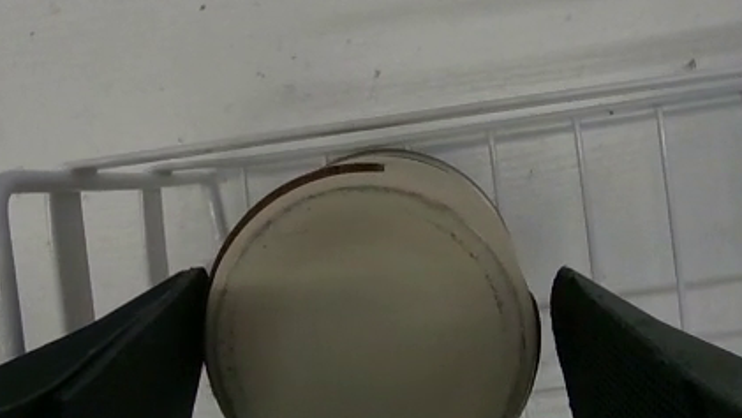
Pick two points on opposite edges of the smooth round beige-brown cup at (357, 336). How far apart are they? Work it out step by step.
Actual span ≈ 6.3 cm
Opposite edges: (214, 394), (520, 272)
Span in pixels = √((520 − 214)² + (394 − 272)²) = 329 px
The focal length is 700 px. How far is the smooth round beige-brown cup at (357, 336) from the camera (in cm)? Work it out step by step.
Depth = focal length × actual span / span in pixels = 700 × 6.3 / 329 = 13.4 cm
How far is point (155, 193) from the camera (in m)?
0.262
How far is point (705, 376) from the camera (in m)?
0.085
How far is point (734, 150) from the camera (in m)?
0.253
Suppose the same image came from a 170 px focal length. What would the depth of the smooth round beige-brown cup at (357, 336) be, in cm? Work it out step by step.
Depth = focal length × actual span / span in pixels = 170 × 6.3 / 329 = 3.3 cm
